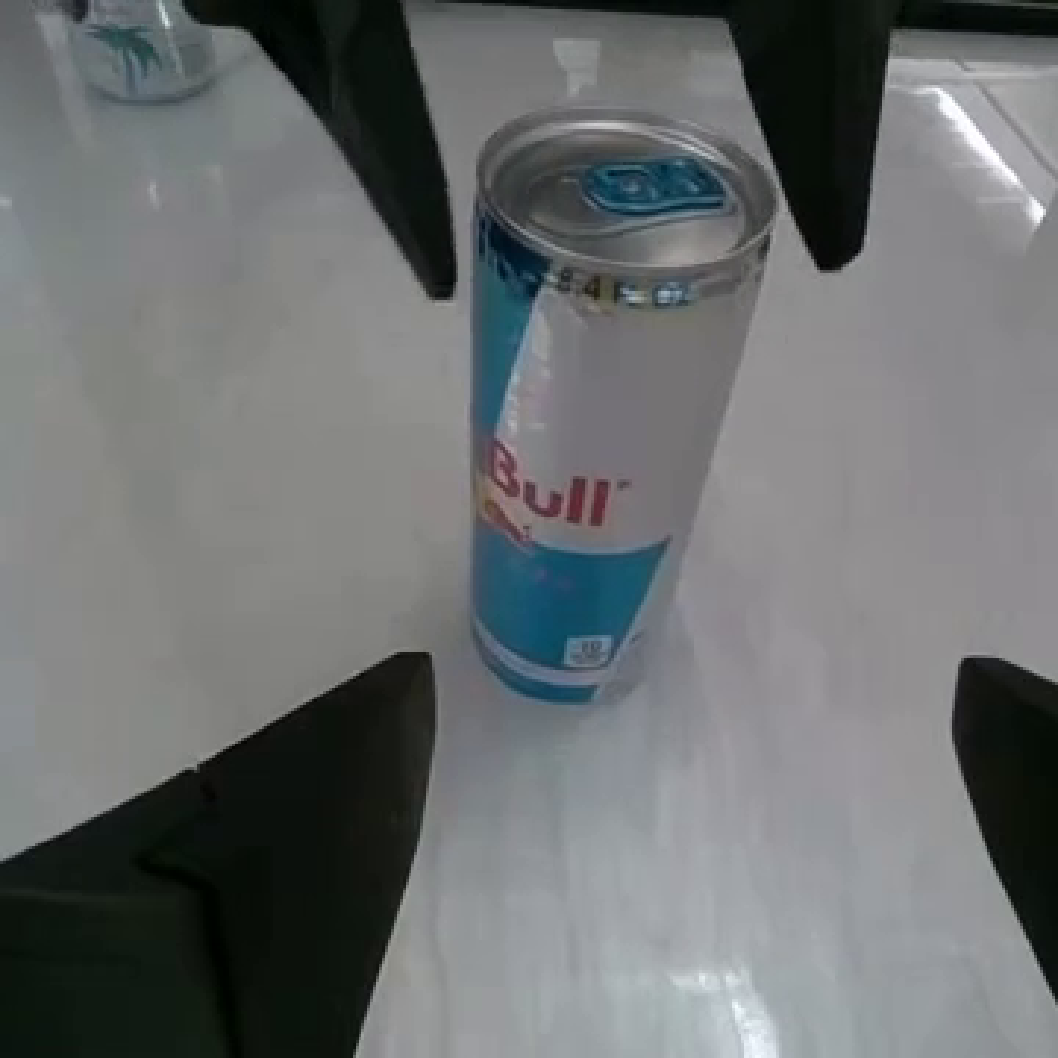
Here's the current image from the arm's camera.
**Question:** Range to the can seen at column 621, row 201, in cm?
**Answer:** around 15.3 centimetres

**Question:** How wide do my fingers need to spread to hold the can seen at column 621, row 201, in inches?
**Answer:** around 1.9 inches

